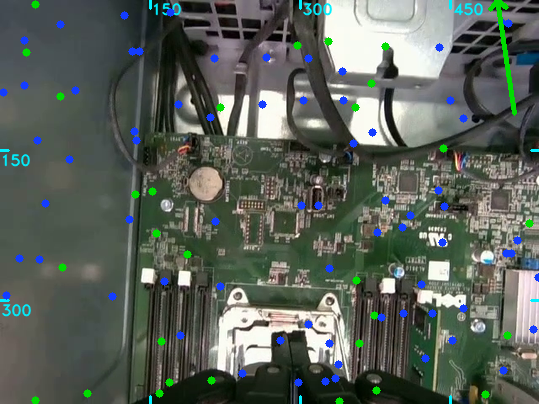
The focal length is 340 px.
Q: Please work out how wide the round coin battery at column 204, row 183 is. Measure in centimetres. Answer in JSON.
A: {"result_cm": 2.2}
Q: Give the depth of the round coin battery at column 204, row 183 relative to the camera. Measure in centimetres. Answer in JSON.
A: {"result_cm": 19.8}
